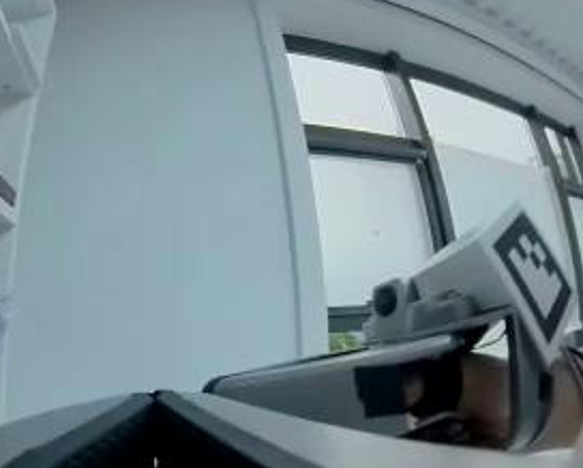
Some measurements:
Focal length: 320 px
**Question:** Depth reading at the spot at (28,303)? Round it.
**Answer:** 0.66 m.

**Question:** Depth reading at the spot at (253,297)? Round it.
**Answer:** 0.97 m.

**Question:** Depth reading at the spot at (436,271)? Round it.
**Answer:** 0.18 m.

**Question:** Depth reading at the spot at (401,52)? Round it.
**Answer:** 2.13 m.

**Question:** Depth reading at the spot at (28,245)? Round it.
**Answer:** 0.70 m.

